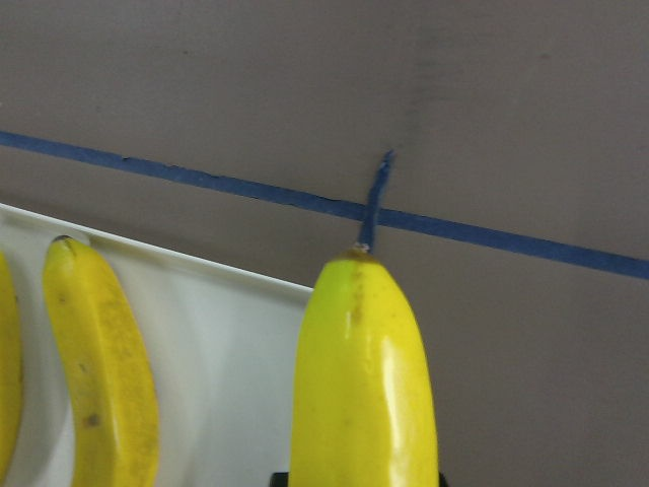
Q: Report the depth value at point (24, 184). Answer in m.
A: ~0.299 m
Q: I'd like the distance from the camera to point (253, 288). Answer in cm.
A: ~23.4 cm
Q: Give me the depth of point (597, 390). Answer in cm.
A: ~18.3 cm
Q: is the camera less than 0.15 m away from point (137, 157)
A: no
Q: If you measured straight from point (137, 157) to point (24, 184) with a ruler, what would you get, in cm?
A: ~8.6 cm
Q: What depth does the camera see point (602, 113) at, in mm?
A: ~195 mm
